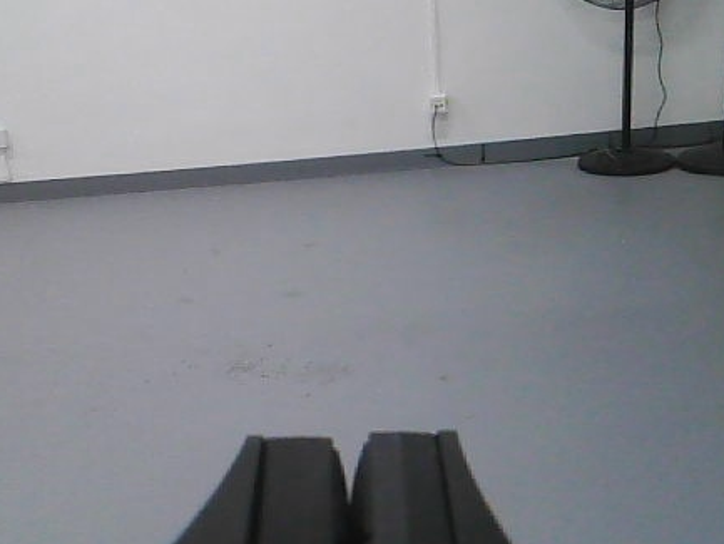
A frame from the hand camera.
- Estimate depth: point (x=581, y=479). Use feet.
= 5.3
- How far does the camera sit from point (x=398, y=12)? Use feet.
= 12.5
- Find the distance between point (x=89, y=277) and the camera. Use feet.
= 9.7
